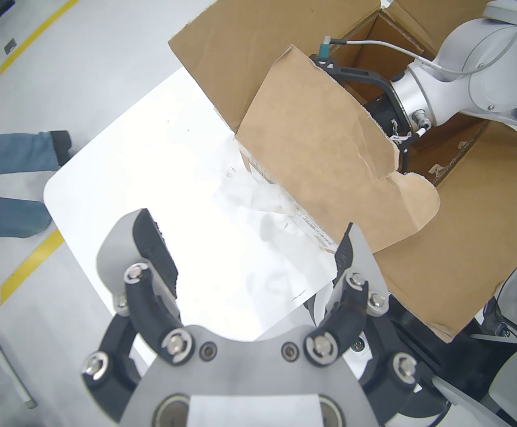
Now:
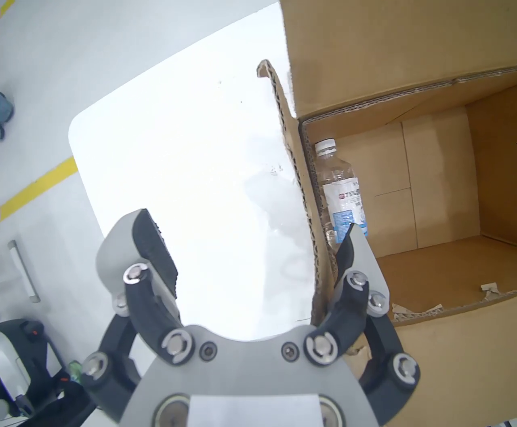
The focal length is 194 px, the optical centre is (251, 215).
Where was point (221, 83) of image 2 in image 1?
[170, 122]
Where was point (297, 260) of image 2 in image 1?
[274, 241]
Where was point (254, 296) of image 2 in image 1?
[247, 289]
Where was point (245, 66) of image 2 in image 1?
[186, 105]
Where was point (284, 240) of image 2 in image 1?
[257, 227]
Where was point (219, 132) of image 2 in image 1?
[178, 158]
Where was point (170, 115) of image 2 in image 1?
[135, 156]
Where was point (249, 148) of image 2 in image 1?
[206, 162]
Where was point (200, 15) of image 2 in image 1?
[145, 90]
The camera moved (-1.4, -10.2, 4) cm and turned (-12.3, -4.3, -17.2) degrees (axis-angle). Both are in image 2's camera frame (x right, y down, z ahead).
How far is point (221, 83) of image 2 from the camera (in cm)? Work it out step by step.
Match in image 1: (170, 122)
Lens distortion: small
With the camera's turn undone = (170, 122) rotated by (12.3, 4.3, 17.2) degrees = (217, 46)
Parallax in y = 46 - 83 = -37 px
Pixels from centre = 46 - 215 = -169 px
Depth = (focal length · move down - pixels from centre · move ahead) / parallax = (194 · (-10.2) - (-169) · 4) / (-37) = (-1978.8 - (-676)) / (-37) = -1302.8 / (-37) = 35.2 cm
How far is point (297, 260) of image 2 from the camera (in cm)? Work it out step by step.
Match in image 1: (274, 241)
Lens distortion: small
With the camera's turn undone = (274, 241) rotated by (12.3, 4.3, 17.2) degrees = (286, 208)
Parallax in y = 208 - 260 = -52 px
Pixels from centre = 208 - 215 = -7 px
Depth = (focal length · move down - pixels from centre · move ahead) / parallax = (194 · (-10.2) - (-7) · 4) / (-52) = (-1978.8 - (-28)) / (-52) = -1950.8 / (-52) = 37.5 cm
